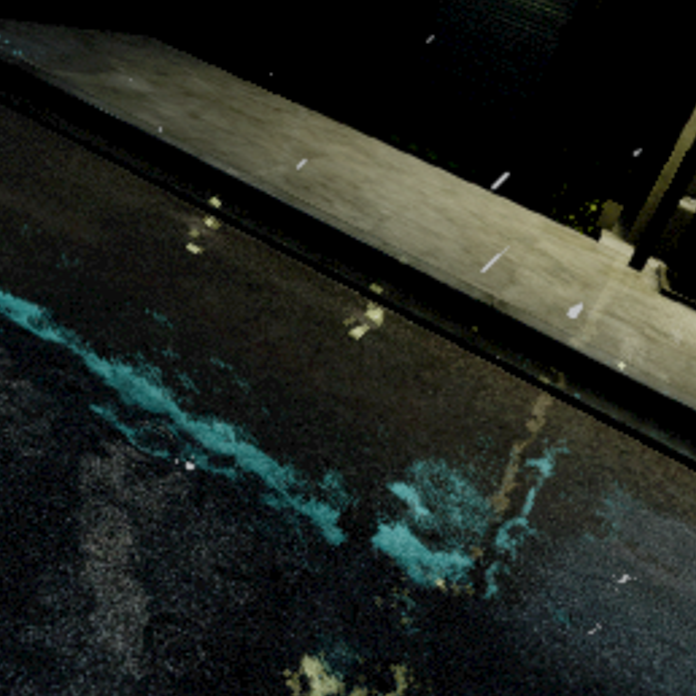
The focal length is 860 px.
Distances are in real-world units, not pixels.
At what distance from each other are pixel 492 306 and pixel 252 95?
6.04 m

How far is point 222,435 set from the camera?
4.31 metres

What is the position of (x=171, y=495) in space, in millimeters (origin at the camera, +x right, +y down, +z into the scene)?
(-763, 589, 3746)

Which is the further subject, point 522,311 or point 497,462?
point 522,311

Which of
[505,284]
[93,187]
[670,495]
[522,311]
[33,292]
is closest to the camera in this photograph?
[33,292]

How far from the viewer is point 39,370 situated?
4080 mm

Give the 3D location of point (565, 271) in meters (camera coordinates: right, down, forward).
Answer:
(2.24, -0.89, 9.46)

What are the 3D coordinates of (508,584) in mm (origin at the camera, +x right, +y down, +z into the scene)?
(692, 1015, 4315)

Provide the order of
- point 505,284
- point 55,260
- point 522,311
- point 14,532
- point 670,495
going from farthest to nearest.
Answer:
point 505,284, point 522,311, point 670,495, point 55,260, point 14,532

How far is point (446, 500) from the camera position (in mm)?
4725

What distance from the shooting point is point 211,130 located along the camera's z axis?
877 cm

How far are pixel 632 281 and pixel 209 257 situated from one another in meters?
5.87

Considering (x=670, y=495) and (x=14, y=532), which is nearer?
(x=14, y=532)

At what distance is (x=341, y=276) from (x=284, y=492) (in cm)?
311

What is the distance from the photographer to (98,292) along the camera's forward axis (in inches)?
199

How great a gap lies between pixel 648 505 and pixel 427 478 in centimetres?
167

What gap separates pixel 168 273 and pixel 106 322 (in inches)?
40.3

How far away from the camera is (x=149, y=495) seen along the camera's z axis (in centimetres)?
368

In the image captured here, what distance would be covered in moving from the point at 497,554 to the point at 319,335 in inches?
77.3

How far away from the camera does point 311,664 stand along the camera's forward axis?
3.30 meters

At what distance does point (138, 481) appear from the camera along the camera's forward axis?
3.72 metres

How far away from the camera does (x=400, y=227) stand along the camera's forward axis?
27.2 ft

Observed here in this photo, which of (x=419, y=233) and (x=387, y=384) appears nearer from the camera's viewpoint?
(x=387, y=384)
